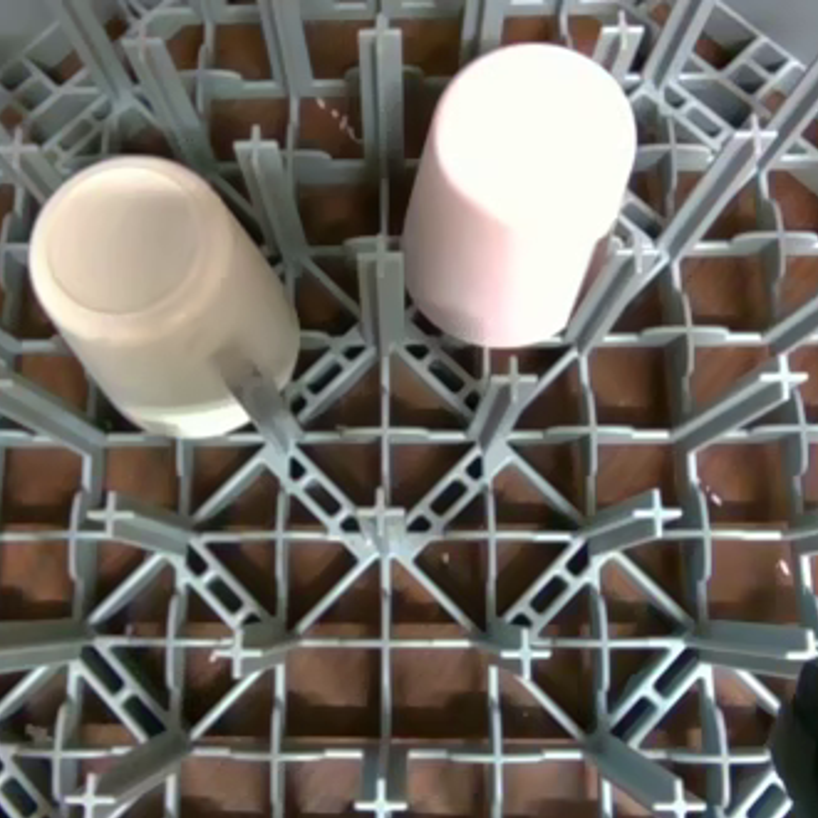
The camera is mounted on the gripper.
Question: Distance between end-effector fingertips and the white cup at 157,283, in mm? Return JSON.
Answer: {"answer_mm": 157}

